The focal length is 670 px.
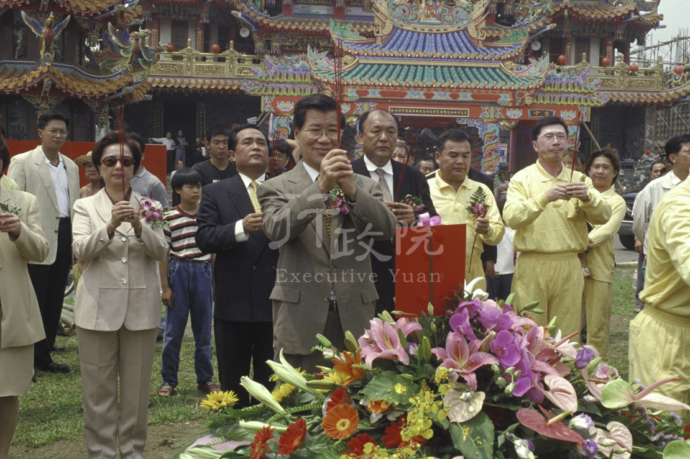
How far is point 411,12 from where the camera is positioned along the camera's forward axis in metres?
16.3

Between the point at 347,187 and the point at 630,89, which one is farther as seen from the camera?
the point at 630,89

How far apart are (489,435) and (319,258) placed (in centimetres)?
127

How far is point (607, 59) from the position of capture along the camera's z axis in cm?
2225

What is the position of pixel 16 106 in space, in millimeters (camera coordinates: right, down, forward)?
(-5619, -2105, 11542)

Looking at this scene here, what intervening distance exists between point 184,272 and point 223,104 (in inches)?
667

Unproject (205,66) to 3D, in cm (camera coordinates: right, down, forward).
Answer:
(-400, -466, 1925)

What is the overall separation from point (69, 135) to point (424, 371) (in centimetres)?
1132

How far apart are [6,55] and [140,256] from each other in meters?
9.63

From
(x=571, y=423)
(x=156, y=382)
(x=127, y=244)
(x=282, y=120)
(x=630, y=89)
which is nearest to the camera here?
(x=571, y=423)

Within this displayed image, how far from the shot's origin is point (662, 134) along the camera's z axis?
90.2 feet

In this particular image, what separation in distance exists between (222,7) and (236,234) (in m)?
20.2

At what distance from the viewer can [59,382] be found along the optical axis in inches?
189

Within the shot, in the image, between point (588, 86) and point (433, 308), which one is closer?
point (433, 308)

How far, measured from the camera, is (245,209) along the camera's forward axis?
3.43 meters

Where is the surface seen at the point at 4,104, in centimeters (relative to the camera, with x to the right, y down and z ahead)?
(-578, -212, 1144)

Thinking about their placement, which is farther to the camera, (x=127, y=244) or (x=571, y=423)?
(x=127, y=244)

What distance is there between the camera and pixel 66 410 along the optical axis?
4.21m

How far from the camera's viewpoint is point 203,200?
11.3 ft

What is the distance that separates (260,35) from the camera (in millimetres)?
20944

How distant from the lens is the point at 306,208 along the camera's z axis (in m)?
2.42

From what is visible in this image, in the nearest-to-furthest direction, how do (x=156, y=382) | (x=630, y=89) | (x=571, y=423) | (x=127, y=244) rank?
(x=571, y=423) → (x=127, y=244) → (x=156, y=382) → (x=630, y=89)

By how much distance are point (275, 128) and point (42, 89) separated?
576 centimetres
